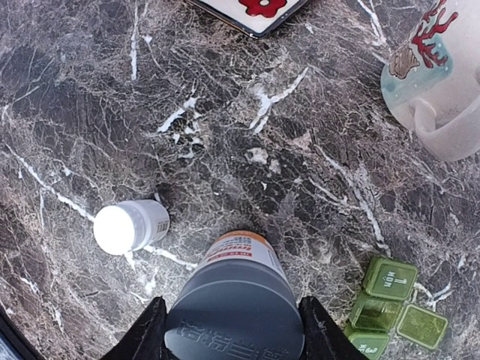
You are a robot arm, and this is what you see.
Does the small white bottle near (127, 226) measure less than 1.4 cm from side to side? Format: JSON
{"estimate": false}
